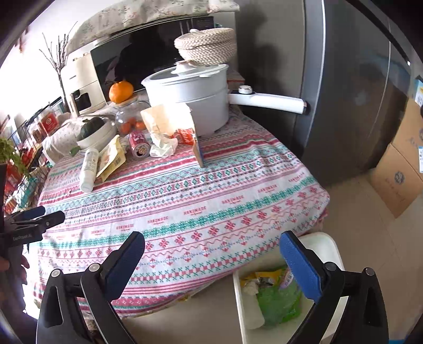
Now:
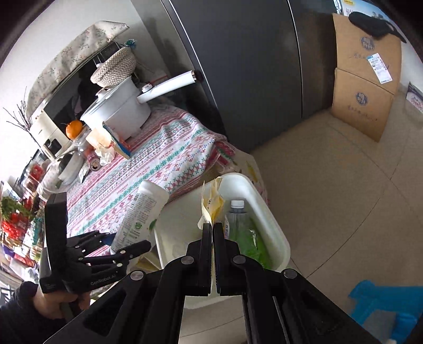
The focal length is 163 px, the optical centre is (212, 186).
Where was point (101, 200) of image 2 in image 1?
[149, 211]
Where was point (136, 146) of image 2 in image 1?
[211, 154]
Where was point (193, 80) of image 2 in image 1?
[302, 111]
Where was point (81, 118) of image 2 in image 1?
[143, 83]
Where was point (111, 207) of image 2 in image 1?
[173, 231]
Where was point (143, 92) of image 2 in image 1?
[239, 92]
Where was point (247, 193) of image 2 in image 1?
[324, 253]
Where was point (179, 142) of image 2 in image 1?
[282, 180]
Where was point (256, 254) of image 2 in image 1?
hidden
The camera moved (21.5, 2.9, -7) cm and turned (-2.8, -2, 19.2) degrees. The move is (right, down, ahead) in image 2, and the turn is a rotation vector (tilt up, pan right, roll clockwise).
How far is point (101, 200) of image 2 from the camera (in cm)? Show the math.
Same point in image 1: (149, 211)
Lens distortion: too large to triangulate
Depth by eye ~ 37.1 cm
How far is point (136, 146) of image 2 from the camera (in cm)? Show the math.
Same point in image 1: (211, 154)
Lens distortion: too large to triangulate
Depth by eye ~ 44.4 cm
